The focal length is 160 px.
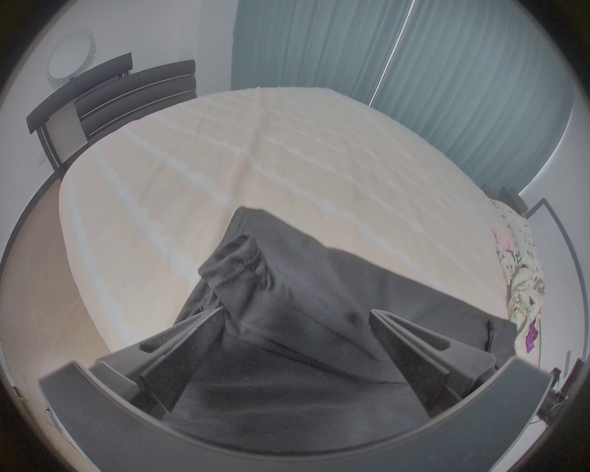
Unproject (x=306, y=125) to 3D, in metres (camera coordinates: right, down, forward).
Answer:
(0.028, -0.254, 0.323)

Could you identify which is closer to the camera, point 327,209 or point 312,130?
point 327,209

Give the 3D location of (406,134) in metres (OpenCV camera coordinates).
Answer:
(0.557, -0.501, 0.606)

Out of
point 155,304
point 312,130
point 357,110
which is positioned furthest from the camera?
point 357,110

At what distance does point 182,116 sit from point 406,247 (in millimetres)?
510

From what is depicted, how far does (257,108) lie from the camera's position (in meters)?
0.34

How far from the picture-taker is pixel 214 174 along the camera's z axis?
0.18m

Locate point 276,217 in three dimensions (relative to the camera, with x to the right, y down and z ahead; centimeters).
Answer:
(-1.8, -1.9, 16.4)

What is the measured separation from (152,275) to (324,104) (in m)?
0.71

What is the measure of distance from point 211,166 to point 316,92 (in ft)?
2.78

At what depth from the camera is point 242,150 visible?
0.22 m

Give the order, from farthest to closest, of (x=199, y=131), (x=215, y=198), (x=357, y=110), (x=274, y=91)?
(x=357, y=110) > (x=274, y=91) > (x=199, y=131) > (x=215, y=198)

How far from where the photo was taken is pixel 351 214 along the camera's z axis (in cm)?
19.4

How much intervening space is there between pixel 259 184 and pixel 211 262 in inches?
4.33

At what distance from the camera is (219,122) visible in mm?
269

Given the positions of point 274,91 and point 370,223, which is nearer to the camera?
point 370,223

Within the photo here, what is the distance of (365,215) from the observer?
199 mm

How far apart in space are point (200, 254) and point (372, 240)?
184mm

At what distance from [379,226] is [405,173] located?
0.23 m

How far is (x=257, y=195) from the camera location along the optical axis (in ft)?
0.59

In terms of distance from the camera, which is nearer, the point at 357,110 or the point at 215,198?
the point at 215,198

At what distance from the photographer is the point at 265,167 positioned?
0.21 meters

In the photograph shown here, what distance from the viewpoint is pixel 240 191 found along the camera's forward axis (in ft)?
0.57
